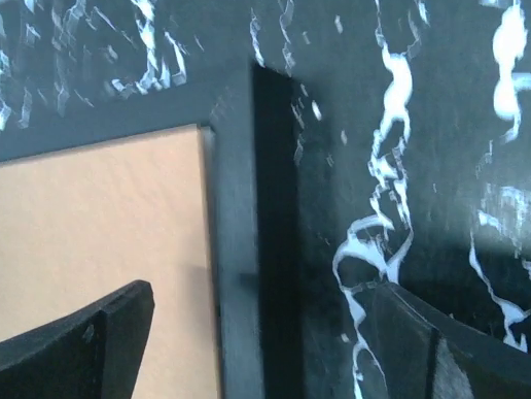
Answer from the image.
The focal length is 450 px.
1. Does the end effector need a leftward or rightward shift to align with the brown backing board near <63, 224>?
left
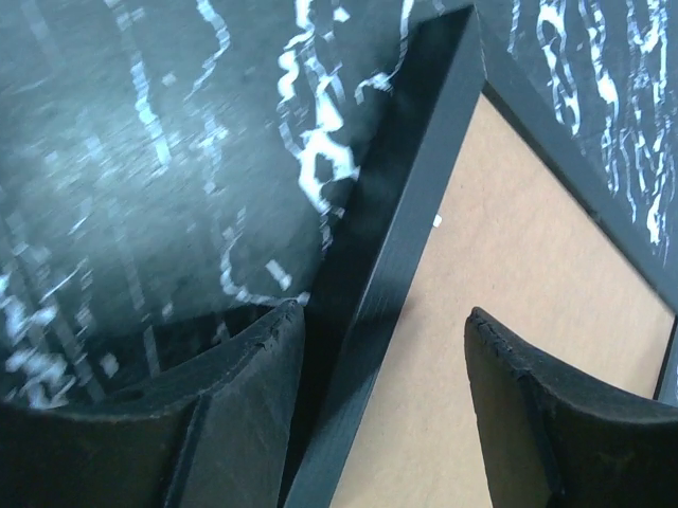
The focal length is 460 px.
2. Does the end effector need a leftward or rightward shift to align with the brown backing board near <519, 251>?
right
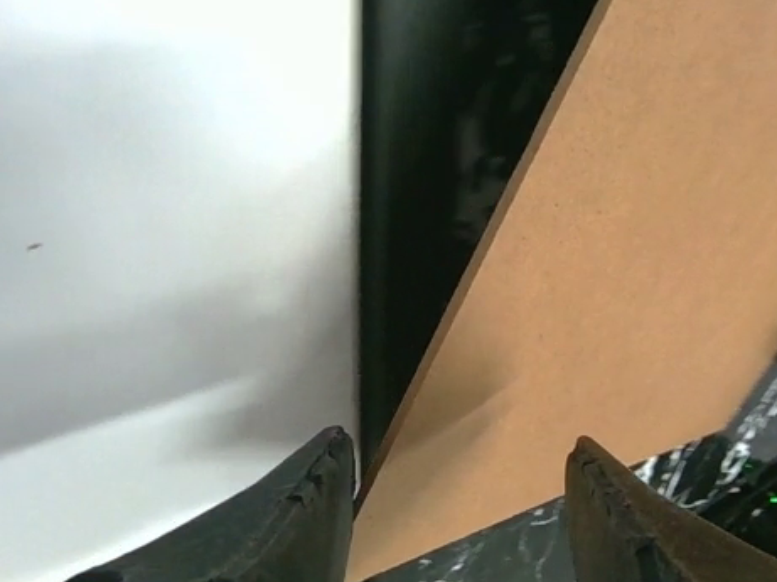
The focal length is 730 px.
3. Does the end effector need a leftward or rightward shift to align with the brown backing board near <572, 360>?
right
